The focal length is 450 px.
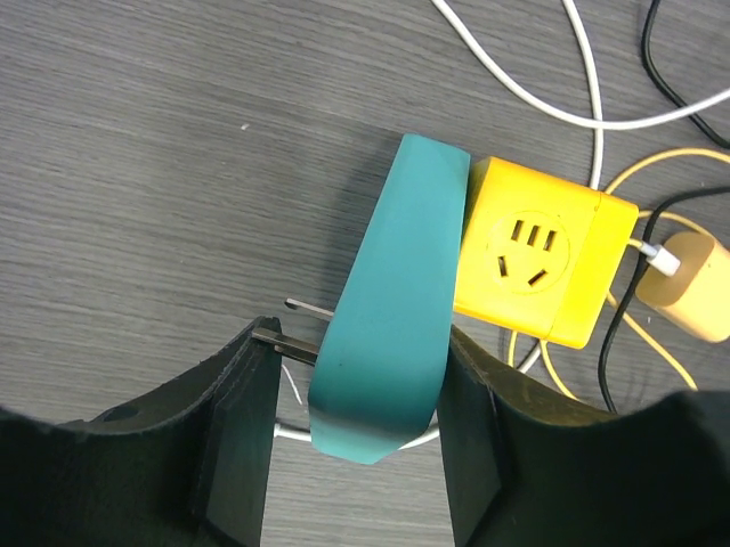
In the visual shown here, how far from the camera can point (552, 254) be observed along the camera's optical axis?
0.529 ft

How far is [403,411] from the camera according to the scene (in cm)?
10.5

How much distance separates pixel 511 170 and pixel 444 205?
2.9 cm

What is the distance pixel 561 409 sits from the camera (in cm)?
7.6

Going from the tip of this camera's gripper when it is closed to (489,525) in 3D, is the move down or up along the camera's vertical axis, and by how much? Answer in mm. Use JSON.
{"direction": "down", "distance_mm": 29}

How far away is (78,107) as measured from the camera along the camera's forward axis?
188mm

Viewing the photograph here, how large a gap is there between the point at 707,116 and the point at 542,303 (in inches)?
6.43

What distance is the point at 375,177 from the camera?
0.212 metres

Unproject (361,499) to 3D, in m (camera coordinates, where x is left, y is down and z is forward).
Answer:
(0.003, 0.122, 0.243)

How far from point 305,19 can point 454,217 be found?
11.8 cm

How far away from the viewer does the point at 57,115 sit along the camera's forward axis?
0.187 m

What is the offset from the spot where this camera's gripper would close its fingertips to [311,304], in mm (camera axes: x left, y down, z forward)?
(23, -4, 69)

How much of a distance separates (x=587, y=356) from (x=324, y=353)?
0.197 m

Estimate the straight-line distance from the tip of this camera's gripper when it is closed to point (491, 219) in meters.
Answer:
0.063

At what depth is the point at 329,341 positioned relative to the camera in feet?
0.350

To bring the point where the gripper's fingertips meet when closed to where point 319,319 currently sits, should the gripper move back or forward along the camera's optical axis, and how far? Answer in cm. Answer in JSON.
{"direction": "forward", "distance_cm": 7.1}

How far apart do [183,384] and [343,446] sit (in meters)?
0.057

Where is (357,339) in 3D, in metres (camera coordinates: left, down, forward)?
(0.002, 0.015, 0.108)

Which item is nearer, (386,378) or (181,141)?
(386,378)

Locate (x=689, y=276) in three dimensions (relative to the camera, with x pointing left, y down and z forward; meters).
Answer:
(-0.159, 0.000, 0.217)

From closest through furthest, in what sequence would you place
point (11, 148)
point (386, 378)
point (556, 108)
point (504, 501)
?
point (504, 501) → point (386, 378) → point (11, 148) → point (556, 108)

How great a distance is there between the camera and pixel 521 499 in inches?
2.64

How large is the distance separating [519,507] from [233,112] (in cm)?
18.8

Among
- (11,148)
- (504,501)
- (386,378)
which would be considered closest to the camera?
(504,501)

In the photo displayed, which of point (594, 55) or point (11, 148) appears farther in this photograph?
point (594, 55)

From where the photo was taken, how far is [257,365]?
4.33 inches

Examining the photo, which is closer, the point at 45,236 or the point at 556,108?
the point at 45,236
